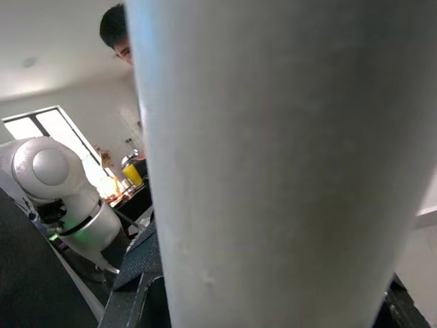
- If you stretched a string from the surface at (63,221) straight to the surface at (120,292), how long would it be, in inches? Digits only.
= 12.2
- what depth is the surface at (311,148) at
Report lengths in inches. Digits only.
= 1.8
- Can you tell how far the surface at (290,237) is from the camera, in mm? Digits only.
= 52
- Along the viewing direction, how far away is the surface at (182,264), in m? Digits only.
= 0.062
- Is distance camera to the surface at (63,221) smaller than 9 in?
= no
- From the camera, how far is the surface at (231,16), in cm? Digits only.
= 4.4
